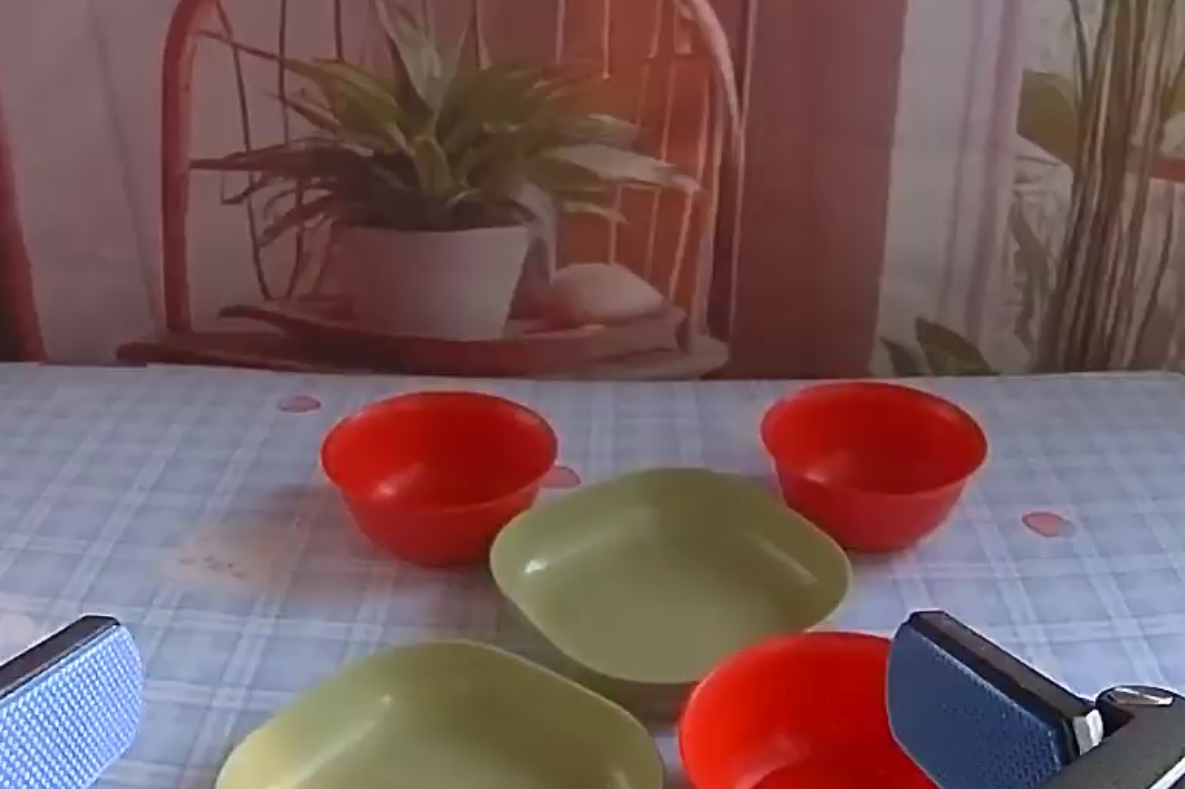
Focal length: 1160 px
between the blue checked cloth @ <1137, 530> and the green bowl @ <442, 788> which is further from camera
The blue checked cloth.
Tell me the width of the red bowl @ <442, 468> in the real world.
4.2 in.
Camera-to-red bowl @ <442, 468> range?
24.1 in.
